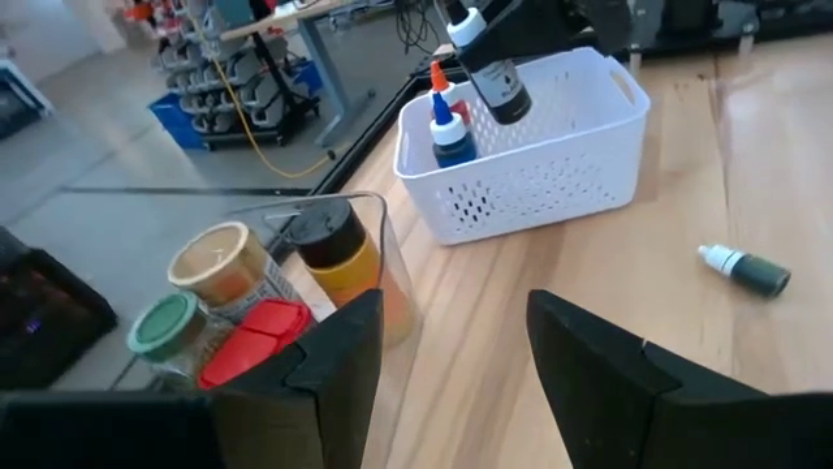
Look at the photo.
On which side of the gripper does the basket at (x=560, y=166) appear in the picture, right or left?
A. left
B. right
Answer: B
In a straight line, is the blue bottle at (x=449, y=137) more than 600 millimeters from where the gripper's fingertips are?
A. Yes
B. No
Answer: B
